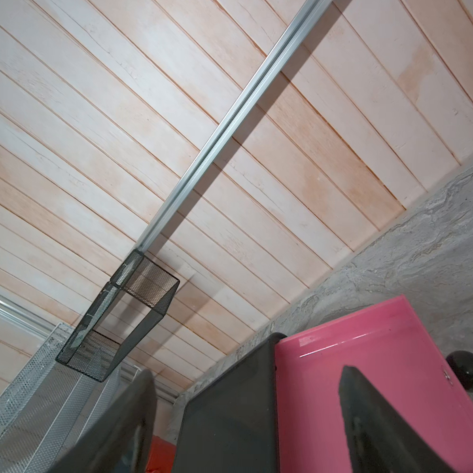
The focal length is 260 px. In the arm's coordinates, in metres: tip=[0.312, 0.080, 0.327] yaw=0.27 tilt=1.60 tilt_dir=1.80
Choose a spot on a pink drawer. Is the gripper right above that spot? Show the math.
Pink drawer: pixel (379, 368)
Going straight down, the gripper lands: right of the image
Gap right in the image ≈ -0.036 m
Gap up in the image ≈ 0.147 m
Image right, in the arm's axes = (cos(yaw), sin(yaw)) = (cos(0.27), sin(0.27)) = (0.964, 0.267)
Image up, in the arm's axes = (-sin(yaw), cos(yaw)) = (-0.267, 0.964)
Move = gap right × image right + gap up × image up = -0.036 × (0.964, 0.267) + 0.147 × (-0.267, 0.964) = (-0.074, 0.132) m
Goal = tip + move = (0.312, 0.080) + (-0.074, 0.132) = (0.238, 0.212) m
Length of the move = √((-0.074)² + 0.132²) = 0.151 m
Lined up (within 0.02 m)? 0.151 ≥ 0.02, so no
